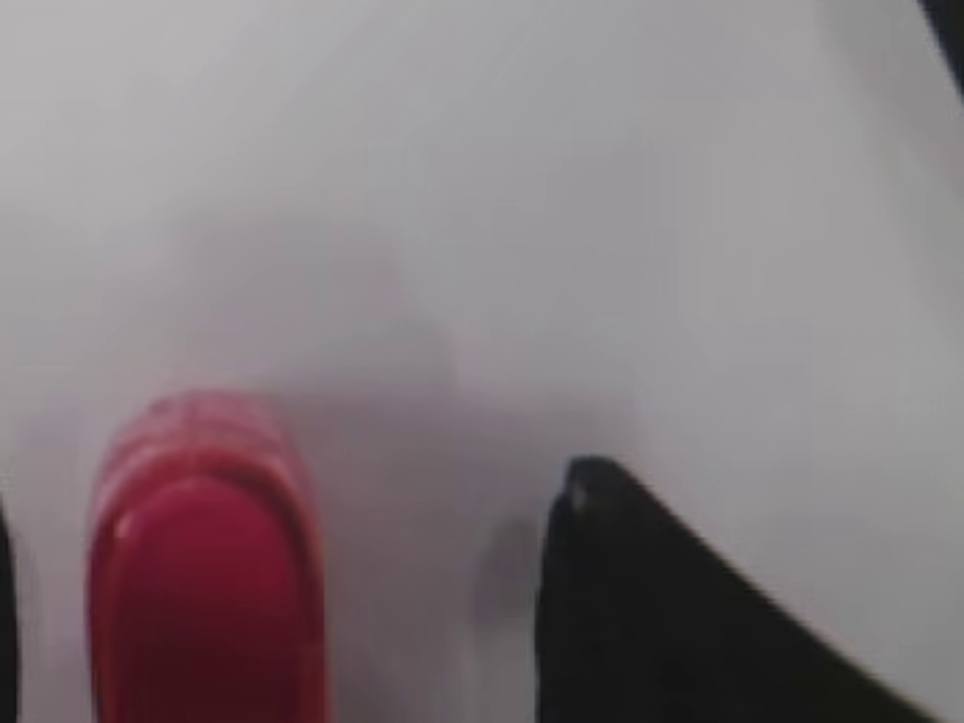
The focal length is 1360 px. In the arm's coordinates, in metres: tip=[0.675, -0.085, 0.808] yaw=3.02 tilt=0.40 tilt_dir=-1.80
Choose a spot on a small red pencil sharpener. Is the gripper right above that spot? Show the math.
Small red pencil sharpener: pixel (209, 660)
Where the gripper would land: (272, 504)
Error right in the picture ≈ -0.006 m
Error up in the picture ≈ -0.011 m
Picture right, in the arm's axes = (cos(yaw), sin(yaw)) = (cos(3.02), sin(3.02)) = (-0.993, 0.121)
Picture up, in the arm's axes = (-sin(yaw), cos(yaw)) = (-0.121, -0.993)
Move = error right * picture right + error up * picture up = -0.006 * (-0.993, 0.121) + (-0.011) * (-0.121, -0.993) = (0.007, 0.010) m
New position = tip + move = (0.675, -0.085) + (0.007, 0.010) = (0.682, -0.075) m
Distance to move = sqrt(0.007^2 + 0.010^2) = 0.012 m
Lined up (within 0.02 m)? 0.012 < 0.02, so yes
